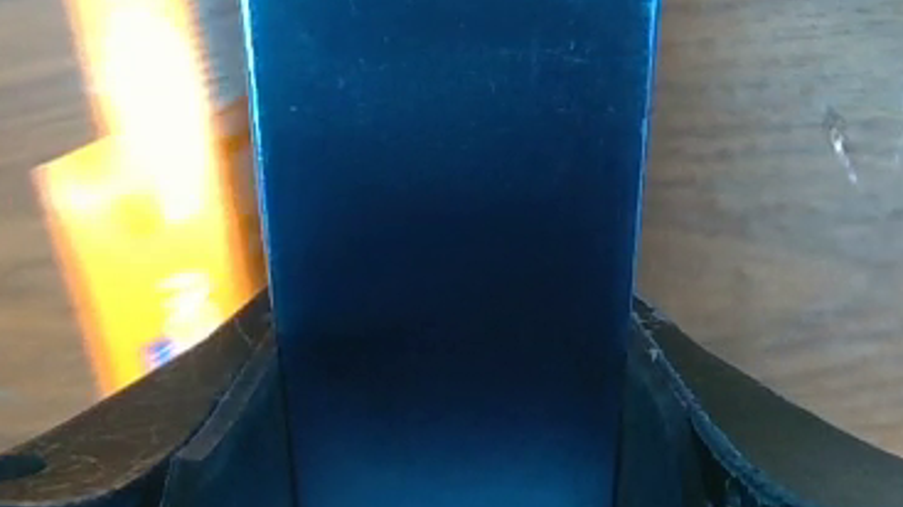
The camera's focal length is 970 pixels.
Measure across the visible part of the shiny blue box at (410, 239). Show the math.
Physical span ≈ 3.8 cm
Edges: (266, 239), (636, 239)
Span in pixels = 636 - 266 = 370 px
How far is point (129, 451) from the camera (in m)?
0.08
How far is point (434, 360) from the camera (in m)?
0.11
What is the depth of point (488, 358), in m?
0.11
